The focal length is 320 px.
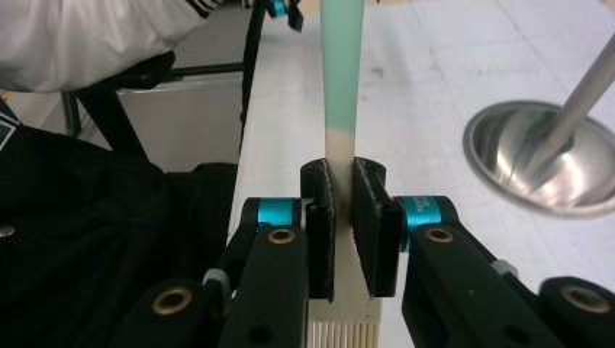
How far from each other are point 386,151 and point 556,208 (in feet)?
0.510

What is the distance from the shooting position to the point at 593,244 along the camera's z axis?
0.254 metres

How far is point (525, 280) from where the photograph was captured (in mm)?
243

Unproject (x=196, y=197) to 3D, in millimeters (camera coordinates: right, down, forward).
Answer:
(-162, 36, 458)

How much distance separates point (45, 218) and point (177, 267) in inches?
6.18

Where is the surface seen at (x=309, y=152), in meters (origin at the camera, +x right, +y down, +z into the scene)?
(0.002, -0.022, 0.345)

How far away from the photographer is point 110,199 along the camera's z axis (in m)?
0.403

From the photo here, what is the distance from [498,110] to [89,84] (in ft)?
1.707

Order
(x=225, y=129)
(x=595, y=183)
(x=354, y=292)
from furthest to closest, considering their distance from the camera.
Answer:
(x=225, y=129) > (x=595, y=183) > (x=354, y=292)

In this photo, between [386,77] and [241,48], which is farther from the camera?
[241,48]

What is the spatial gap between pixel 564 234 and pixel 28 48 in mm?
572

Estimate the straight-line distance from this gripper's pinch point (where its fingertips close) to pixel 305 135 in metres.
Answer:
0.254

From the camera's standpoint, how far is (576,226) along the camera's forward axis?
0.264 m

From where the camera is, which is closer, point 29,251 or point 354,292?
point 354,292

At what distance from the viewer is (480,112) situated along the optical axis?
1.140 feet

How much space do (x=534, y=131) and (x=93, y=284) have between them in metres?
0.503

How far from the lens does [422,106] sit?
1.207 ft

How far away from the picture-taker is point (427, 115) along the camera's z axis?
1.177 ft

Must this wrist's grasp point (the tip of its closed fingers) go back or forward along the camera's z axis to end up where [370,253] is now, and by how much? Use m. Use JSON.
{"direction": "back", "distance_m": 0.030}

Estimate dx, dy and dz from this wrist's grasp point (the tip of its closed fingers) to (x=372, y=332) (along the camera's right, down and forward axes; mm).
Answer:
(16, 56, 10)

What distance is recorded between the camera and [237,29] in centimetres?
171.6

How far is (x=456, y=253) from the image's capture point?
0.207 ft

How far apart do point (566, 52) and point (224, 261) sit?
50.6 centimetres

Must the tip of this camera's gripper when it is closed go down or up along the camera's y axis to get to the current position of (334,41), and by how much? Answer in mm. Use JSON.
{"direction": "up", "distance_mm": 42}

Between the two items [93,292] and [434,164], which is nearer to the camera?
[434,164]

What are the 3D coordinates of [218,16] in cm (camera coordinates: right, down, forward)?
(-52.2, -91.5, 183.1)

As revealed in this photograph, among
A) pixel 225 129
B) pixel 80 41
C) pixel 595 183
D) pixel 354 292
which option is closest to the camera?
pixel 354 292
